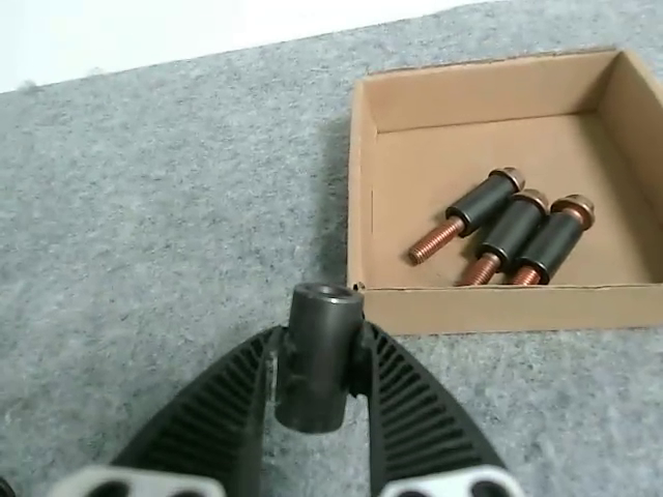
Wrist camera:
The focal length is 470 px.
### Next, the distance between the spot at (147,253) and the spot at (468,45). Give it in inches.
11.0 in

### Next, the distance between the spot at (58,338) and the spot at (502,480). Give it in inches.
9.2 in

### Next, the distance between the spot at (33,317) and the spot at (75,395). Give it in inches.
2.4 in

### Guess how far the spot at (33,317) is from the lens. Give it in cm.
24.8 cm

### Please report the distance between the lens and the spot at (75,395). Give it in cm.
21.5 cm

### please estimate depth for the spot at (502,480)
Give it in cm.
7.6 cm

